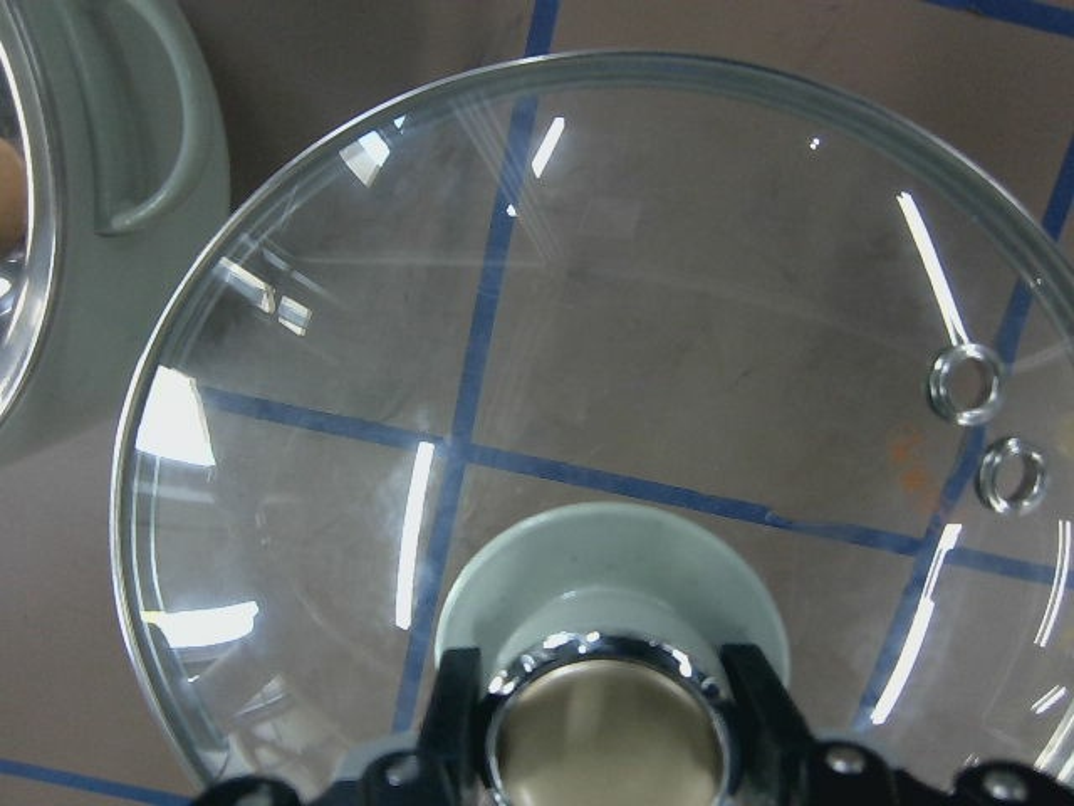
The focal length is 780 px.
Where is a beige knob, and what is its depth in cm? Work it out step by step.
Position in the image: (601, 731)
Edges: (499, 732), (715, 732)
Size in the image = 715 − 499 = 216 px
True size ≈ 3.6 cm
Distance from the camera = focal length × true size / size in the image = 780 × 3.6 / 216 = 13.0 cm
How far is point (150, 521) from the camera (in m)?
0.199
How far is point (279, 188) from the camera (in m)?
0.169
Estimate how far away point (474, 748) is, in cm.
13.5
